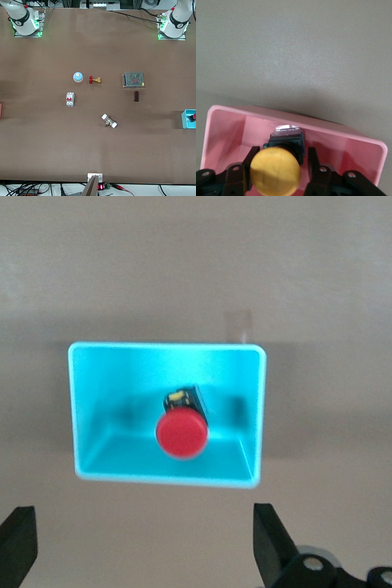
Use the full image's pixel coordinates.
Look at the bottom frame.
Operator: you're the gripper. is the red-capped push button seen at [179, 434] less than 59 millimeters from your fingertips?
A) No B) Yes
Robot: A
